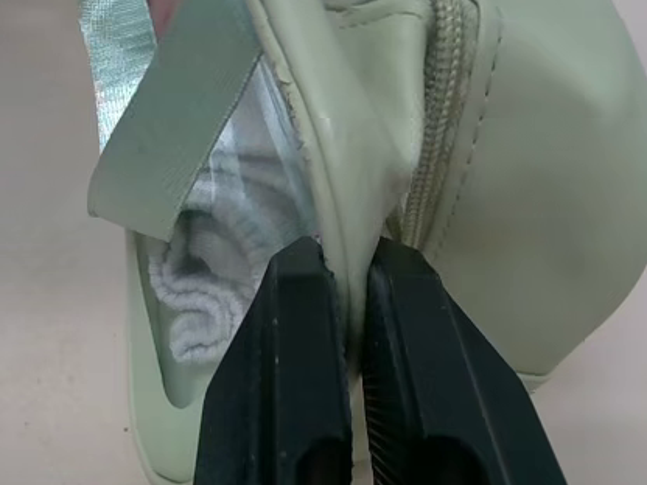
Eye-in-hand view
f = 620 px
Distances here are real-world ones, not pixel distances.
distance from the spot at column 84, row 397 to the spot at column 518, row 387 is roughly 14.0 centimetres
distance from the spot at column 630, row 69 to the spot at column 602, row 255 is roughly 3.5 centimetres
distance from the spot at column 378, row 215 to the spot at column 430, row 321 is roughly 1.8 centimetres
The estimated depth of the spot at column 39, row 249 from the camera is 19.5 centimetres.
The distance from the camera to the spot at column 84, row 397 exceeds that to the spot at column 602, row 255 by 5.4 centimetres.
Along the camera's viewing axis, the spot at column 630, row 69 is 11.1 centimetres out.
Measured from the camera, the spot at column 378, row 215 is 8.3 centimetres away.
The camera sees the spot at column 430, row 321 at a depth of 7.2 centimetres.
